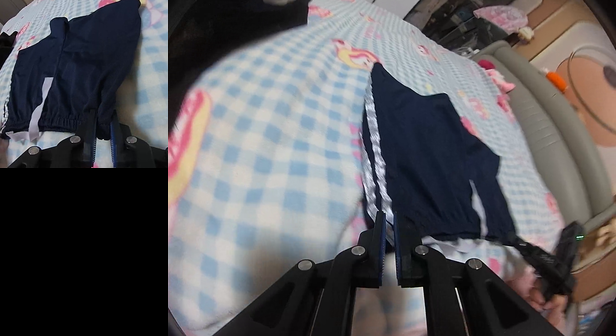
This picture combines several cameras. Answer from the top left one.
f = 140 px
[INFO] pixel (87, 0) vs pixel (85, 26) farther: Pixel (87, 0).
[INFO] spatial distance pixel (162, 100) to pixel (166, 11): 150 mm.
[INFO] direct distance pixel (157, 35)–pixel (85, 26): 136 mm.
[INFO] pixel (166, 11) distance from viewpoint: 160 mm.
